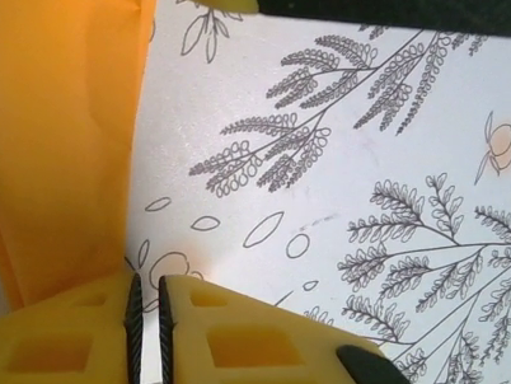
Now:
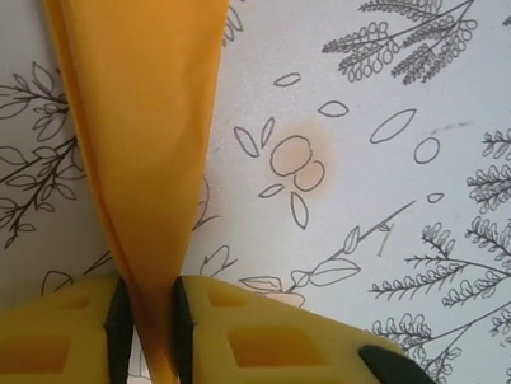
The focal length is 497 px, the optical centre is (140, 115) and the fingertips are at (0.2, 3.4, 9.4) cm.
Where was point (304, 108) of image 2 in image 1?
[177, 227]
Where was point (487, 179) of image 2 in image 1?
[356, 262]
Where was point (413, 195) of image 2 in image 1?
[290, 286]
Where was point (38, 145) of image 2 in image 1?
out of view
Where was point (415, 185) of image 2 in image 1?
[290, 277]
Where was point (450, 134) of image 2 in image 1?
[317, 228]
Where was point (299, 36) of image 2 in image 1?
[165, 164]
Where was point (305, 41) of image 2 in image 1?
[172, 167]
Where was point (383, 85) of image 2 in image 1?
[250, 196]
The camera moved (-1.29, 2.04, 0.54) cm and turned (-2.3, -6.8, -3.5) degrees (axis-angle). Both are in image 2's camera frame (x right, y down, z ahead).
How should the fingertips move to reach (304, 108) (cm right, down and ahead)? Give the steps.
Match in image 1: (177, 227)
Lens distortion: small
Corrected for the turn = (177, 227) rotated by (2.3, 6.8, 3.5) degrees = (230, 212)
Parallax in y = 212 - 108 = 104 px
Pixels from centre = 212 - 115 = 97 px
Depth = (focal length * move down - pixels from centre * move ahead) / parallax = (497 * 2.04 - 97 * 0.54) / 104 = (1013.88 - 52.38) / 104 = 961.5 / 104 = 9.2 cm
Right of the camera = (x - centre x) * depth / focal length = (304 - 140) * 9.2 / 497 = 3.0 cm
Down from the camera = (y - centre y) * depth / focal length = (108 - 115) * 9.2 / 497 = -0.1 cm
From the fingertips = (right, down, depth) - fingertips = (3.0, -0.1, 9.2) - (0.2, 3.4, 9.4) = (2.8, -3.5, -0.2) cm
Between the fingers? no
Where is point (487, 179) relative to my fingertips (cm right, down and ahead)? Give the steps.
Match in image 1: (356, 262)
Lens distortion: small
Corrected for the turn = (356, 262) rotated by (2.3, 6.8, 3.5) degrees = (418, 264)
Parallax in y = 264 - 179 = 85 px
Pixels from centre = 264 - 115 = 149 px
Depth = (focal length * move down - pixels from centre * move ahead) / parallax = (497 * 2.04 - 149 * 0.54) / 85 = (1013.88 - 80.46) / 85 = 933.42 / 85 = 11.0 cm
Right of the camera = (x - centre x) * depth / focal length = (487 - 140) * 11.0 / 497 = 7.7 cm
Down from the camera = (y - centre y) * depth / focal length = (179 - 115) * 11.0 / 497 = 1.4 cm
From the fingertips = (right, down, depth) - fingertips = (7.7, 1.4, 11.0) - (0.2, 3.4, 9.4) = (7.5, -2.0, 1.6) cm
Between the fingers? no
